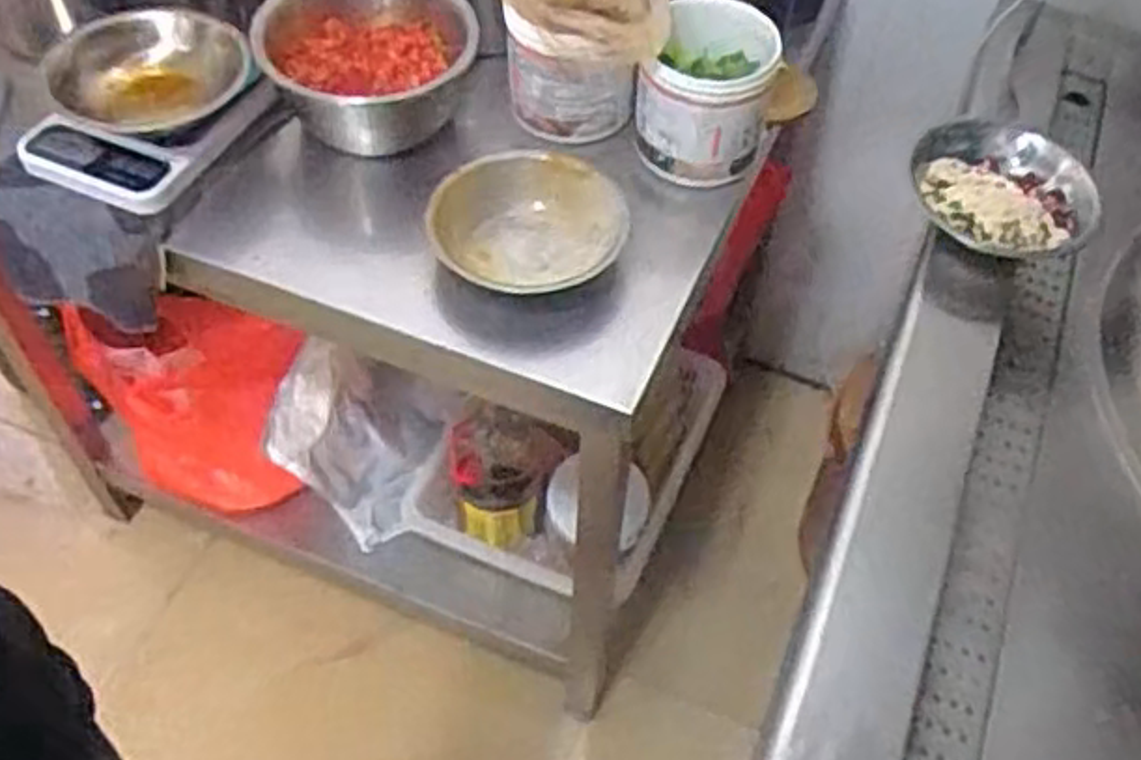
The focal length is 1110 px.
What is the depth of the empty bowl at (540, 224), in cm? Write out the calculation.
Endpoints: (424, 222), (630, 222)
True size ≈ 17.8 cm
Size in the image = 630 - 424 = 206 px
Distance = focal length * true size / size in the image = 1110 * 17.8 / 206 = 95.9 cm
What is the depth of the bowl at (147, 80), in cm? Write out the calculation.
Endpoints: (47, 87), (251, 58)
True size ≈ 18.2 cm
Size in the image = sqrt((251 - 47)^2 + (87 - 58)^2) = 206 px
Distance = focal length * true size / size in the image = 1110 * 18.2 / 206 = 98.1 cm
